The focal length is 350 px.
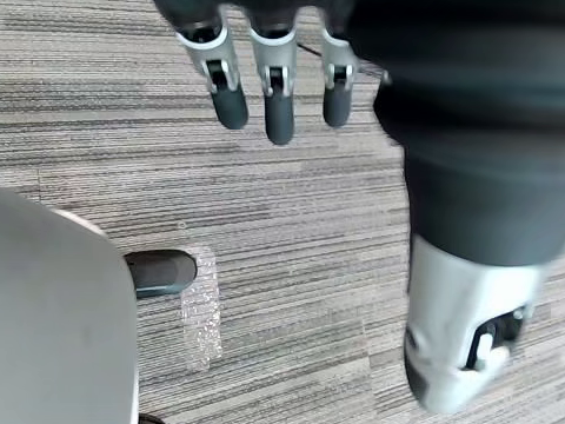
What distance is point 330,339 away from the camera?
2.135 feet

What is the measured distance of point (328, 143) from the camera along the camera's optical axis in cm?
68.5

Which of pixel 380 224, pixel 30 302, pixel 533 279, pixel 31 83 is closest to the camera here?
pixel 533 279

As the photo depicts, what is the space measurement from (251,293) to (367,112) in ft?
1.392

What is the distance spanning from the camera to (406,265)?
0.708 metres

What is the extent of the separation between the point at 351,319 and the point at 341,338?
37 mm

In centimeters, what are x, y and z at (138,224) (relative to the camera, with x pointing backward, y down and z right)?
(-57.8, 1.7, -22.1)

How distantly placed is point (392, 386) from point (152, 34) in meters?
0.761

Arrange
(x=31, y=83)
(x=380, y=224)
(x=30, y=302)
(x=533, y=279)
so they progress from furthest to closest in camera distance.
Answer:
(x=380, y=224) → (x=31, y=83) → (x=30, y=302) → (x=533, y=279)

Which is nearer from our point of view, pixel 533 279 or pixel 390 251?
pixel 533 279

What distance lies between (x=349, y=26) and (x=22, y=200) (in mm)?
172

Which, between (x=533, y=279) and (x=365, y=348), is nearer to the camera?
(x=533, y=279)

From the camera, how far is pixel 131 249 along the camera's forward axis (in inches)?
22.50

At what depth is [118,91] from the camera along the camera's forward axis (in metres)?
0.586

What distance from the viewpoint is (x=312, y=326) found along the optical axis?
64.4 centimetres

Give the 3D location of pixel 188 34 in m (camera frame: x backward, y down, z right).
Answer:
(-0.129, -0.064, -0.033)

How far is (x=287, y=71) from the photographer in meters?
0.161

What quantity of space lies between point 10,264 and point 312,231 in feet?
1.769

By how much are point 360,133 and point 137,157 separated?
0.412 metres

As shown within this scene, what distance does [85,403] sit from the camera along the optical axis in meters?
0.137

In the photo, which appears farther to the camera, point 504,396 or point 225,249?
point 504,396

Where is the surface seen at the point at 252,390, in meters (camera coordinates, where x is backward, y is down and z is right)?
(-0.608, 0.291, -0.047)

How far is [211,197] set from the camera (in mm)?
612
